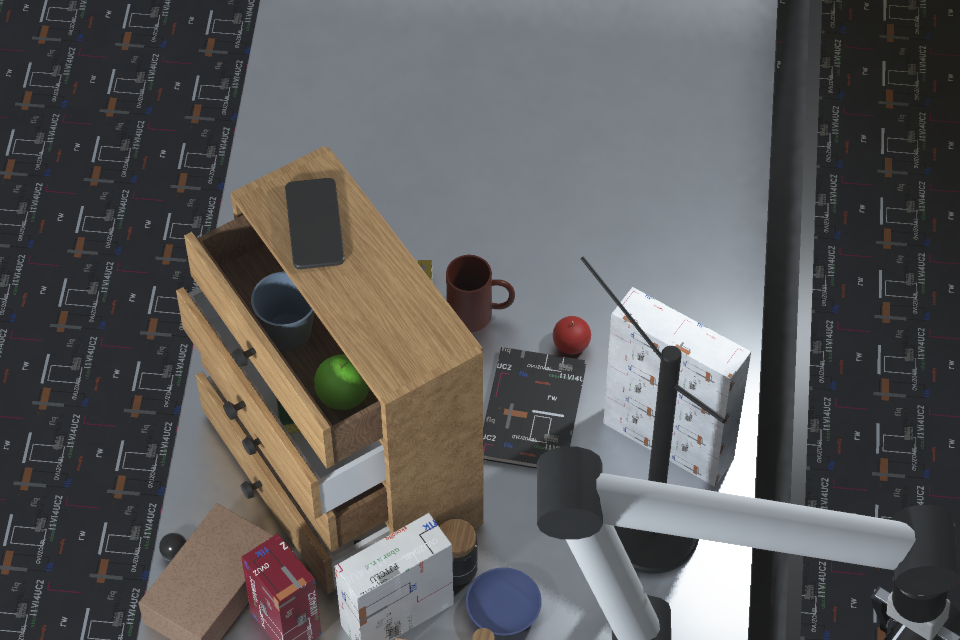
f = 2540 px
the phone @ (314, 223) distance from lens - 3.51 metres
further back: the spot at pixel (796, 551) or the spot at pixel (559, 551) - the spot at pixel (559, 551)
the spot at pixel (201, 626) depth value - 3.64 metres
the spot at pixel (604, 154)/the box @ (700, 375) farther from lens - the spot at pixel (604, 154)
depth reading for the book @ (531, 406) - 3.90 metres
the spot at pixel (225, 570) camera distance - 3.68 metres
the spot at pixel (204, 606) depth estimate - 3.65 metres
